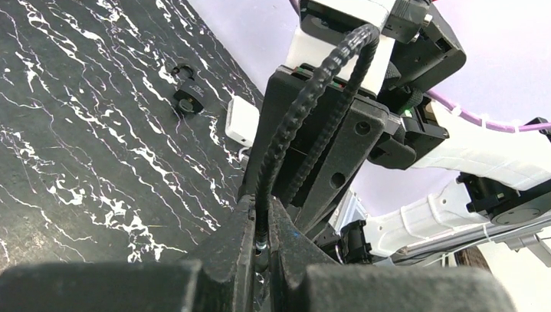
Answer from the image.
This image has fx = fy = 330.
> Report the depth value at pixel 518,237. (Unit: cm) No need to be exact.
79 centimeters
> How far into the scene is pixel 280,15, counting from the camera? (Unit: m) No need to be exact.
0.78 meters
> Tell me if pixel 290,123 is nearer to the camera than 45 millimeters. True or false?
false
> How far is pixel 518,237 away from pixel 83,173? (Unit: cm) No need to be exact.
93 centimeters
